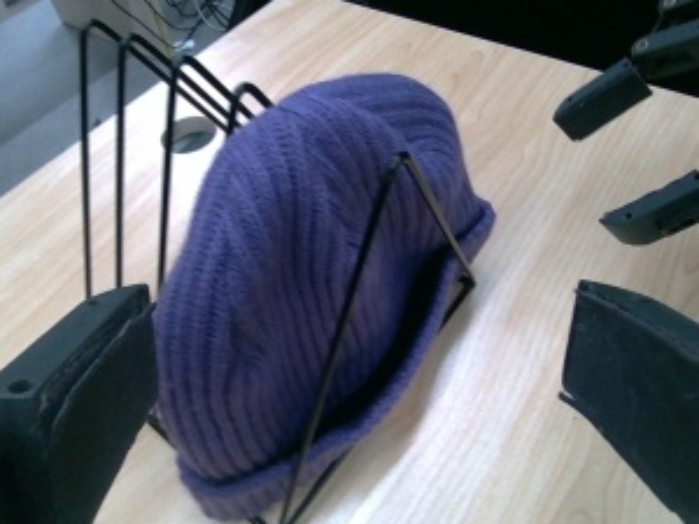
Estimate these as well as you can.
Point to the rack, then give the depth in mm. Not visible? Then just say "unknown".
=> (346, 317), 168 mm
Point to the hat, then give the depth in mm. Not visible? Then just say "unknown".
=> (304, 268), 167 mm
